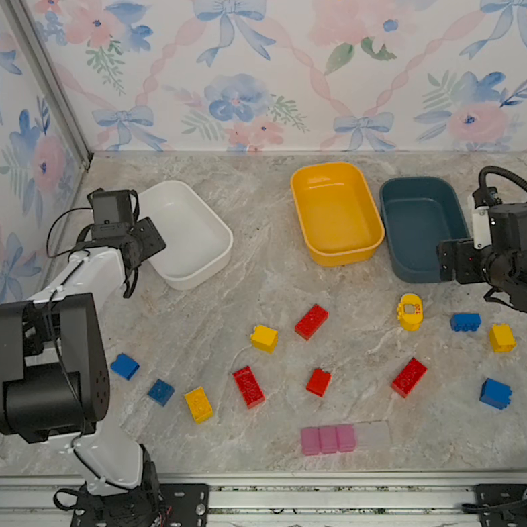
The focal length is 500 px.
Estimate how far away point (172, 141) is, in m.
1.247
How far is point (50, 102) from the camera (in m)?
1.100
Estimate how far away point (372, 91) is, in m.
1.136
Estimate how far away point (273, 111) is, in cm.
117.3
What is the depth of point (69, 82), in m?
1.107
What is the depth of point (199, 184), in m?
1.176
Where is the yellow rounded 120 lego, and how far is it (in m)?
(411, 305), 0.946 m
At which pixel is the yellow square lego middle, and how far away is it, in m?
(263, 338), 0.909 m
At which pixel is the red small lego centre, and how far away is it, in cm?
(319, 379), 88.1 cm
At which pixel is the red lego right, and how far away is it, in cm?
(413, 368), 88.0 cm
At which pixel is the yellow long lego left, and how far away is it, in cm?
(197, 397), 84.8 cm
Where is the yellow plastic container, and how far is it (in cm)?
(340, 220), 109.2 cm
